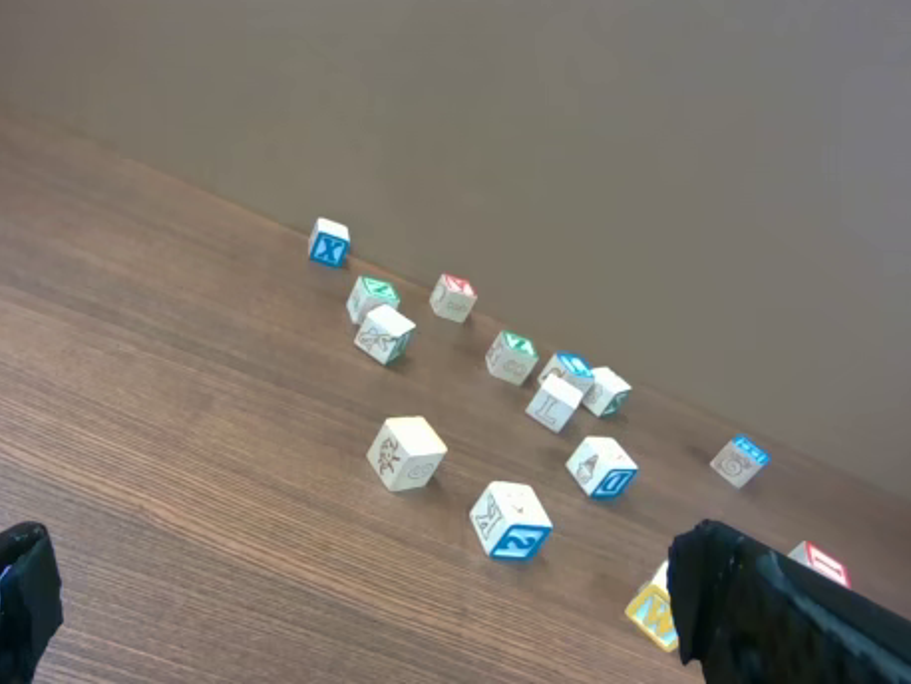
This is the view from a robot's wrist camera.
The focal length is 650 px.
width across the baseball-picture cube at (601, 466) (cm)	4.3
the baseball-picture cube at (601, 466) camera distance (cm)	44.0
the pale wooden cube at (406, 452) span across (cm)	3.9
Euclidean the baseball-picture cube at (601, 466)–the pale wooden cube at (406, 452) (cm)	16.0
